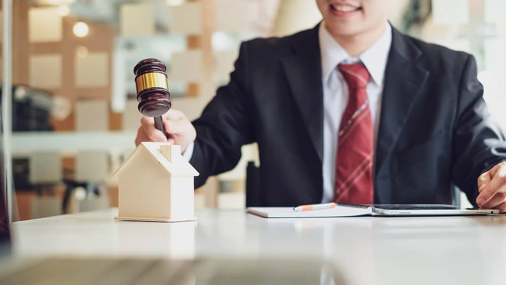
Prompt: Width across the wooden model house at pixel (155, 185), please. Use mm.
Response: Approximately 107 millimeters.

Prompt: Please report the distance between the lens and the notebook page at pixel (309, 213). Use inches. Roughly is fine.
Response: Approximately 42 inches.

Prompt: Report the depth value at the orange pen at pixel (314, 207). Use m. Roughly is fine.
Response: Approximately 1.15 meters.

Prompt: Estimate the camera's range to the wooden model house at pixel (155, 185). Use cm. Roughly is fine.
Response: Approximately 101 centimeters.

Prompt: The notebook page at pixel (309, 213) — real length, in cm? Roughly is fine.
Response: Approximately 18 centimeters.

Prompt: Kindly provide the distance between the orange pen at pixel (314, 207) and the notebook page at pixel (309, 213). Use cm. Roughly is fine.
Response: Approximately 7 centimeters.

